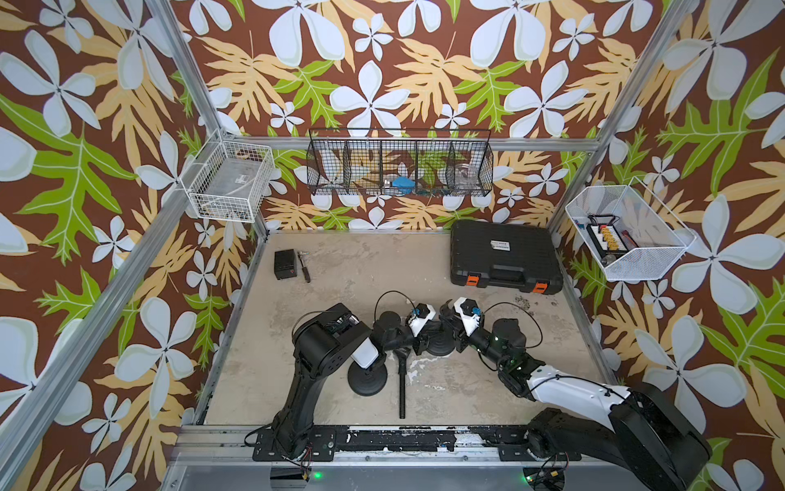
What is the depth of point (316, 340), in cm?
54.9
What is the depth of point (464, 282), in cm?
103.8
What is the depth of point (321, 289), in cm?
105.9
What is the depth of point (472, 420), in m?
0.799
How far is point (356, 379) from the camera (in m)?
0.855
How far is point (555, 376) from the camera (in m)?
0.577
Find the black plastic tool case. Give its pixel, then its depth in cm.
(499, 252), 107.6 cm
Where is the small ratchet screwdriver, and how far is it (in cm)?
(301, 254), 113.5 cm
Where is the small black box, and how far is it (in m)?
(285, 264), 1.077 m
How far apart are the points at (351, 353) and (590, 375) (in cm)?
73.8
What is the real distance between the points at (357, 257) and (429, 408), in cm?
58.3
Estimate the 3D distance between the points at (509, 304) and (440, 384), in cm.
31.6
